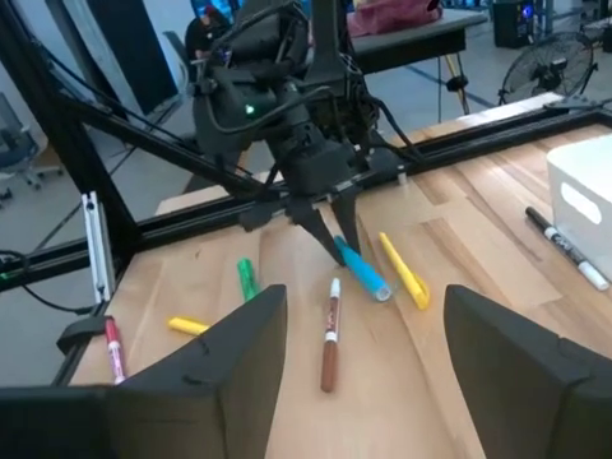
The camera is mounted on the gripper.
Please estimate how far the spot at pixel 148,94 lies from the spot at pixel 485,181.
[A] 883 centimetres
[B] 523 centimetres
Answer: [B] 523 centimetres
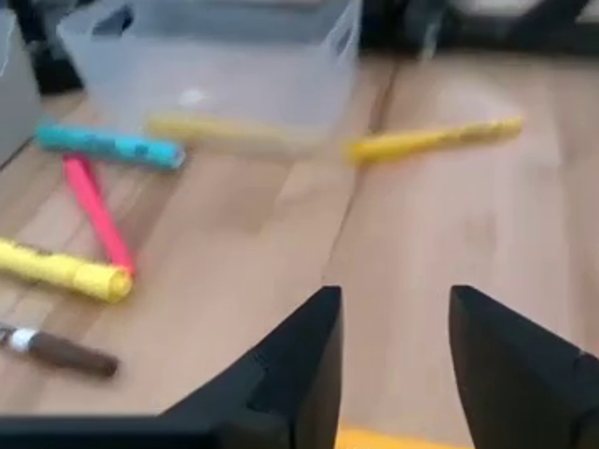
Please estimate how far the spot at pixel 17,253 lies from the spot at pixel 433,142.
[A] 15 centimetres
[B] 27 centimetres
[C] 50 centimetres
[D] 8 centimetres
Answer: [B] 27 centimetres
